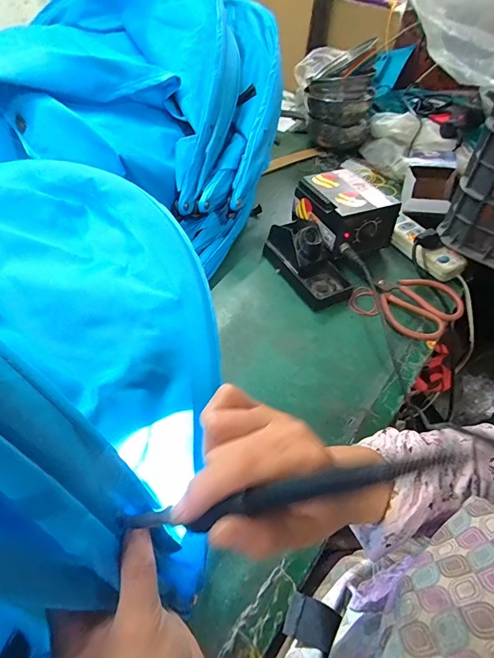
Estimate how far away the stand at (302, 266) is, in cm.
58.4
